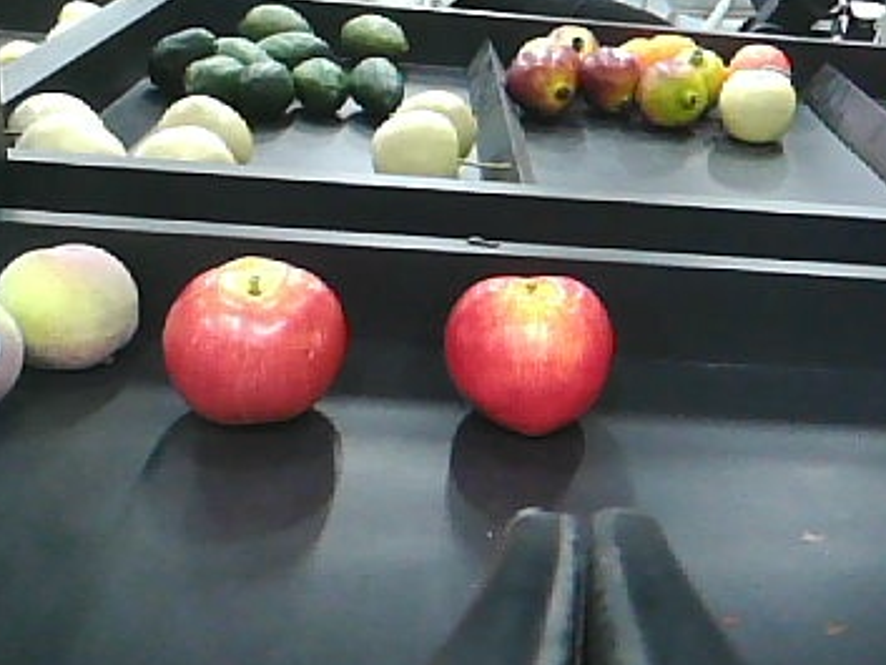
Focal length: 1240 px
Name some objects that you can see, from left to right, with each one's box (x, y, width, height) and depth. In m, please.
green avocado: [148, 28, 68, 70], 1.318 m
red apple: [163, 256, 186, 168], 0.675 m
green avocado: [349, 55, 55, 65], 1.325 m
red apple: [444, 276, 171, 161], 0.698 m
red apple: [504, 40, 76, 75], 1.381 m
red apple: [577, 45, 66, 68], 1.424 m
red apple: [728, 43, 65, 32], 1.531 m

